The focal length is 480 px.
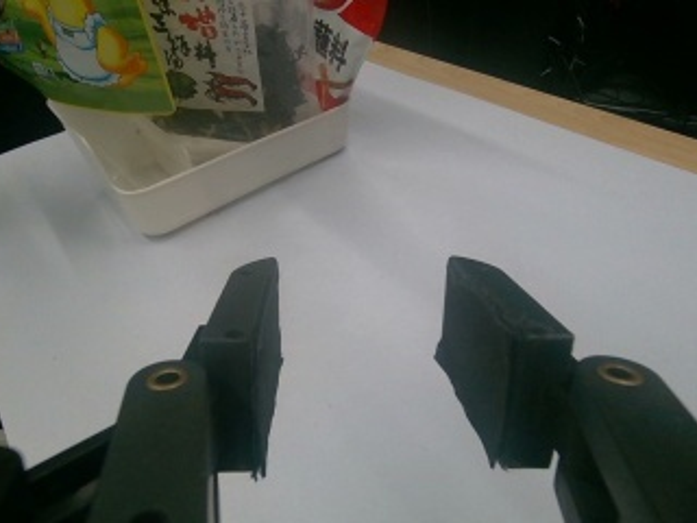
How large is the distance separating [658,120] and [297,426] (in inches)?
75.65

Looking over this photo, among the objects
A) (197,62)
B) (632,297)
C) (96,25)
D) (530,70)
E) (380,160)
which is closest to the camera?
(96,25)

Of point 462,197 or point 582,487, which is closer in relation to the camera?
point 582,487

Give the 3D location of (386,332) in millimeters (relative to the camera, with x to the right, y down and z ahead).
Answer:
(24, 45, 300)

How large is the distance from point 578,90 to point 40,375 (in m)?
2.05

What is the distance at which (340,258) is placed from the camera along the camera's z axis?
35.1 cm

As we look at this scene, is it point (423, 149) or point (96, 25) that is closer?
point (96, 25)

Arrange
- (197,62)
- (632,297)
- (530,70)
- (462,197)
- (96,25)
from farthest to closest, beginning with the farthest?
(530,70), (462,197), (197,62), (632,297), (96,25)

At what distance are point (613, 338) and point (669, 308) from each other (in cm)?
4.8

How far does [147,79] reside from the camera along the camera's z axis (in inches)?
11.98

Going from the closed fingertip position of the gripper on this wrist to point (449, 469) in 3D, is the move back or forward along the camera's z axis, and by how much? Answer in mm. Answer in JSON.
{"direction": "forward", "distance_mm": 123}

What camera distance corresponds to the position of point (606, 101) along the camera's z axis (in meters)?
1.86

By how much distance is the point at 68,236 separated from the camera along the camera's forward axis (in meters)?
0.39

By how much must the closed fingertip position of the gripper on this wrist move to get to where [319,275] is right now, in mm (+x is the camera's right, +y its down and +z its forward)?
(-24, 4, 227)

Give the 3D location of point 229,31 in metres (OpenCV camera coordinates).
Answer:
(-0.086, -0.166, 0.336)

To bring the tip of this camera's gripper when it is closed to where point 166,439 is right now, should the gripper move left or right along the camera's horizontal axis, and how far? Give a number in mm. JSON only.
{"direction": "left", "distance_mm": 24}

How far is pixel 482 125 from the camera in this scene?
481 mm

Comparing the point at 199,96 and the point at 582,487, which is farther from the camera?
the point at 199,96

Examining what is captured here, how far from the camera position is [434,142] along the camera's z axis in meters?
0.46

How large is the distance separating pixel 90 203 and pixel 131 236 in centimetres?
7.6

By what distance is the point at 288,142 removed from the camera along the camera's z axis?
404mm

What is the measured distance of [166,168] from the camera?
451mm

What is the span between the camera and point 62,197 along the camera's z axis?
435 mm

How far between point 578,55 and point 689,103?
401mm

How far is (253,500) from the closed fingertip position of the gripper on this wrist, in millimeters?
168

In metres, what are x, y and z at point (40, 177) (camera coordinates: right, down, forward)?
(-0.315, -0.086, 0.464)

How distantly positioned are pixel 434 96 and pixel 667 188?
247mm
